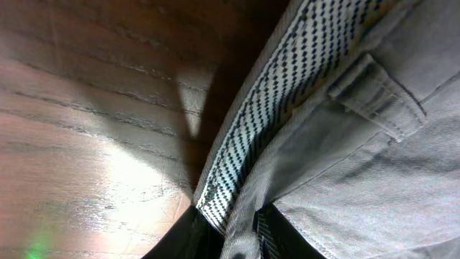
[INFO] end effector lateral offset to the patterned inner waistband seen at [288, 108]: 18 mm to the right
